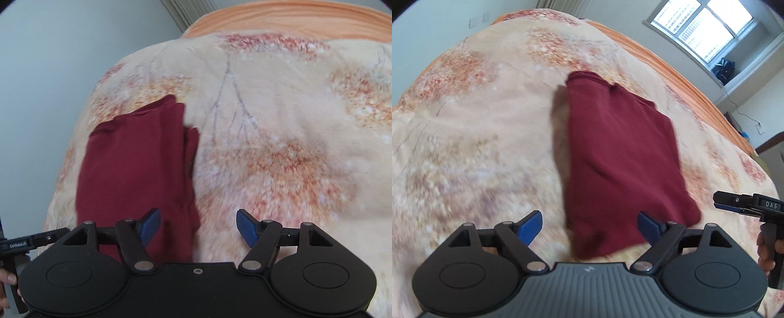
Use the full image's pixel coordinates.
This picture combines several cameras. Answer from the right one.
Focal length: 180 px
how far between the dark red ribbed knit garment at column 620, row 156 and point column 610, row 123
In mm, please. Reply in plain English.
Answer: Going straight from the dark red ribbed knit garment at column 620, row 156 to point column 610, row 123 covers 52 mm.
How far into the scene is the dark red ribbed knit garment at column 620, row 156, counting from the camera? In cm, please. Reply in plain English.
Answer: Looking through the camera, the dark red ribbed knit garment at column 620, row 156 is about 23.4 cm away.
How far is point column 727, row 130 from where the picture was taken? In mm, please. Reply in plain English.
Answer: The distance between the lens and point column 727, row 130 is 1179 mm.
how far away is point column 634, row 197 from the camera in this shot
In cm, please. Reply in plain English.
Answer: In camera coordinates, point column 634, row 197 has a depth of 21.9 cm.
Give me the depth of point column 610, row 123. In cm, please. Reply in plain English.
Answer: From the viewpoint of this photo, point column 610, row 123 is 25.1 cm away.
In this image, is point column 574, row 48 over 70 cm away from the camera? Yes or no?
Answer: no
